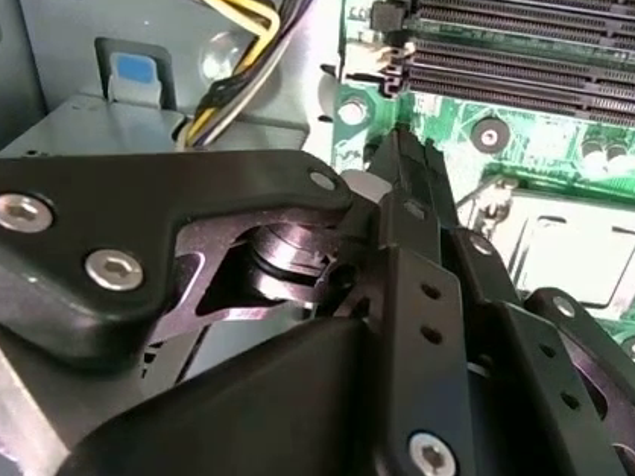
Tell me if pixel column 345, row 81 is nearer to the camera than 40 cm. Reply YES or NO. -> YES
